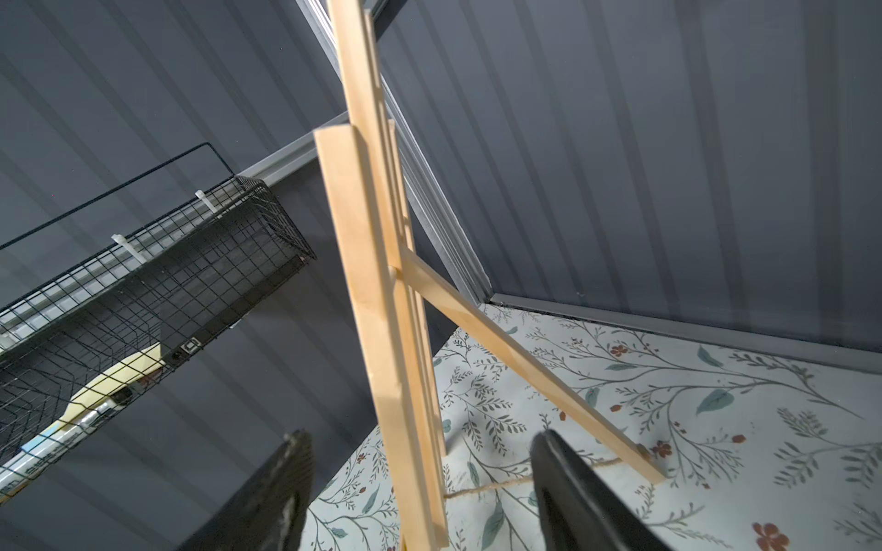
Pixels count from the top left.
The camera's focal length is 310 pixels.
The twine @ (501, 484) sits 10.5 inches from the gripper's fingertips.
